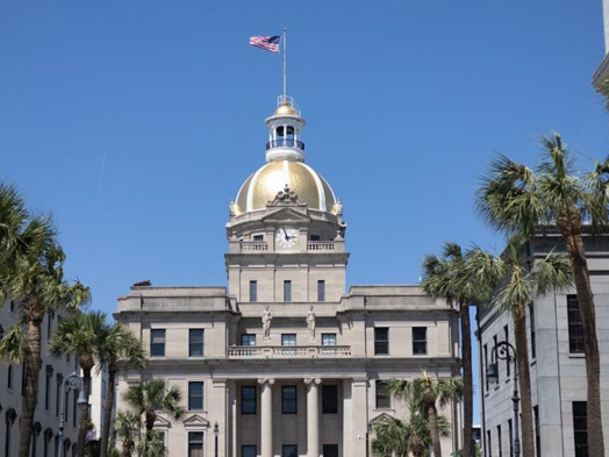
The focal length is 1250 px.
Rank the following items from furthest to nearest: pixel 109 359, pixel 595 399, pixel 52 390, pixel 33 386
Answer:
1. pixel 52 390
2. pixel 109 359
3. pixel 33 386
4. pixel 595 399

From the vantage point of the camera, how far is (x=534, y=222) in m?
33.8

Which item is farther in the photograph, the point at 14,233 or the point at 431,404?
the point at 431,404

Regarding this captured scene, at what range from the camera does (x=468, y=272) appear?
156 feet

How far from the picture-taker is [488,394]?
2564 inches

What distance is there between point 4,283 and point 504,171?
18860 mm

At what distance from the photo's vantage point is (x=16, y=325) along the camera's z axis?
50.7 m

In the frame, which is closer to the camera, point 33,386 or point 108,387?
point 33,386

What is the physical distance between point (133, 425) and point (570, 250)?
47687 millimetres

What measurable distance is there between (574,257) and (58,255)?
23374 millimetres

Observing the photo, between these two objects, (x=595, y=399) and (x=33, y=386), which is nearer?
(x=595, y=399)

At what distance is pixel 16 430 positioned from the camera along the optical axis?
6444cm

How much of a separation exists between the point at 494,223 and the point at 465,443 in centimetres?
1643

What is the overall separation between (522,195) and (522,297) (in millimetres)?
8305

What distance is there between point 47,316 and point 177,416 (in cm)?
1109

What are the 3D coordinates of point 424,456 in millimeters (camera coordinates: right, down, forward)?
(6726, 12737, 69940)

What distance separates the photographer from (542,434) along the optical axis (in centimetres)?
5184

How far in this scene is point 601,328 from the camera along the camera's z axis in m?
51.7

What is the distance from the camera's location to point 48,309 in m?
53.7

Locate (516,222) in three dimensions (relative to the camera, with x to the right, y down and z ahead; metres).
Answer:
(5.76, -0.16, 33.92)

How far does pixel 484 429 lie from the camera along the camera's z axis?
6155 cm

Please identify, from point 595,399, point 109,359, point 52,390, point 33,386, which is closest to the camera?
point 595,399

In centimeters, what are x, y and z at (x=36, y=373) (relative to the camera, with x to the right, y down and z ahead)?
(-955, 518, 4489)
